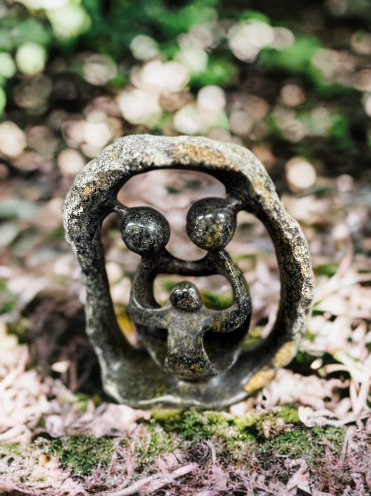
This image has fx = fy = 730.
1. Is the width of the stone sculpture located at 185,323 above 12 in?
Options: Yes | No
No
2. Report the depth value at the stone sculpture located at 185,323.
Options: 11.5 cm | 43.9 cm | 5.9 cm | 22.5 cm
43.9 cm
